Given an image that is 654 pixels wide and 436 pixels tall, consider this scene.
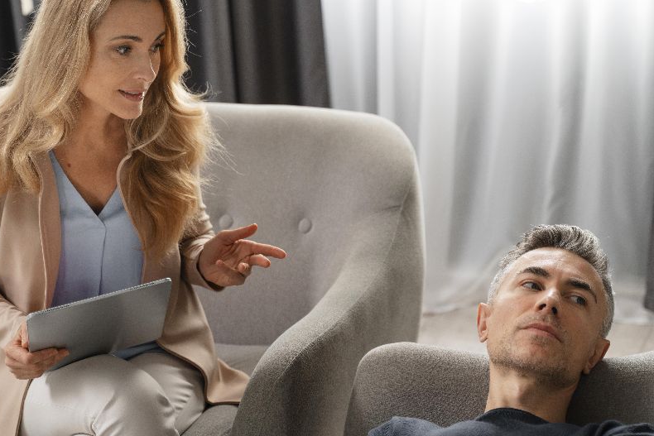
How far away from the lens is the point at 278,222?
7.54 ft

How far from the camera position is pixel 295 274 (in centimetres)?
229

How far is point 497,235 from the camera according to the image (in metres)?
3.27

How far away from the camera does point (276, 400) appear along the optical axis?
5.52ft

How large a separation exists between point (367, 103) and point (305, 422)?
1.71 m

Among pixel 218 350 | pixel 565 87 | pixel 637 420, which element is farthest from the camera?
pixel 565 87

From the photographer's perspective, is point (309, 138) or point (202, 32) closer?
point (309, 138)

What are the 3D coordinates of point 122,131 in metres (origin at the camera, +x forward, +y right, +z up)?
(1.98, -0.41, 0.17)

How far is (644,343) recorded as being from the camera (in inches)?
118

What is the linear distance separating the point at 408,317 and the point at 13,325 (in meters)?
0.84

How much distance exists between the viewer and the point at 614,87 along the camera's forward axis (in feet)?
9.98

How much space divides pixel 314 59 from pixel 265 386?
162 centimetres

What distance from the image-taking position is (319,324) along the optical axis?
5.95 ft

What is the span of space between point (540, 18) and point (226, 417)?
1.75m

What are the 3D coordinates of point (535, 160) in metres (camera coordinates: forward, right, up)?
(3.18, 0.66, 0.18)

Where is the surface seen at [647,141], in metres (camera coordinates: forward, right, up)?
(3.05, 0.98, 0.23)

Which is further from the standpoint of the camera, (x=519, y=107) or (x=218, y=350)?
(x=519, y=107)

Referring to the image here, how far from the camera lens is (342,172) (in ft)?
7.33

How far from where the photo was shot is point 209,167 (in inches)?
92.3

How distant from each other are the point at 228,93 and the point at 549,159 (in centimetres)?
103

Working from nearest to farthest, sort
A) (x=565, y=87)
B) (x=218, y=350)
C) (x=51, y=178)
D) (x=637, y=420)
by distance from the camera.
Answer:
(x=637, y=420) → (x=51, y=178) → (x=218, y=350) → (x=565, y=87)

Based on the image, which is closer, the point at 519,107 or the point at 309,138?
the point at 309,138

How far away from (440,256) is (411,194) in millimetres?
1146
